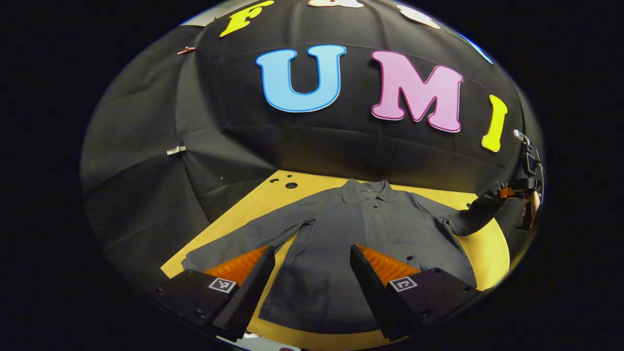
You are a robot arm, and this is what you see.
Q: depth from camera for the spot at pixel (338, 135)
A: It's roughly 21.9 inches from the lens.
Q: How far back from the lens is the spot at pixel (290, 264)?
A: The depth is 11.9 inches.
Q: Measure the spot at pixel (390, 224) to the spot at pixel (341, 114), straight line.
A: Estimated: 17.4 inches.
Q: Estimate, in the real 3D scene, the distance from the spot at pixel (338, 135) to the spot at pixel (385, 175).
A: approx 11.1 inches
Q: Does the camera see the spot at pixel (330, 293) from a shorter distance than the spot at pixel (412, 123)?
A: yes
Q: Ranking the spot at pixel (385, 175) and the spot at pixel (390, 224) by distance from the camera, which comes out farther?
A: That would be the spot at pixel (385, 175).
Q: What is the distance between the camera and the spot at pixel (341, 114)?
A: It's about 19.5 inches away.
